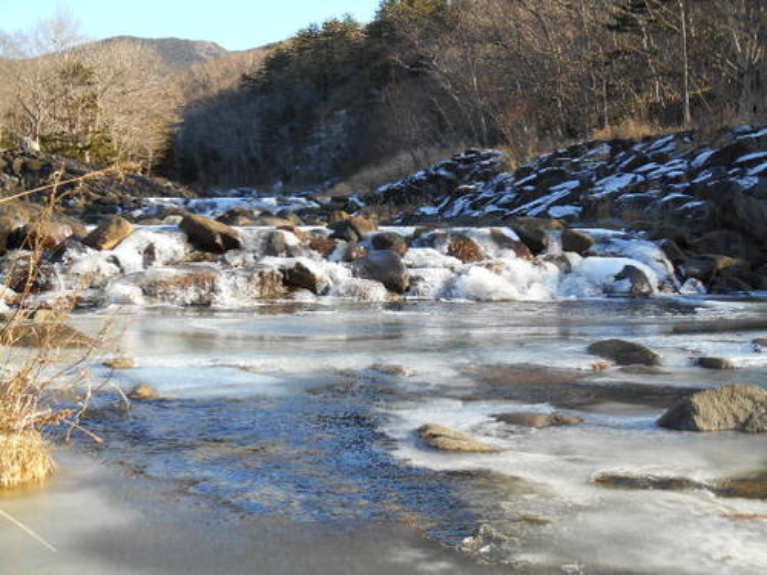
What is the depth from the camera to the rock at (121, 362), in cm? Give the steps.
Opposite edges: (102, 362), (135, 362)
Actual size parallel to the image plane ~ 31.7 cm
Size in the image = 135 - 102 = 33 px
Focal length ~ 1020 px
Depth = focal length * actual size / size in the image = 1020 * 31.7 / 33 = 979.8 cm
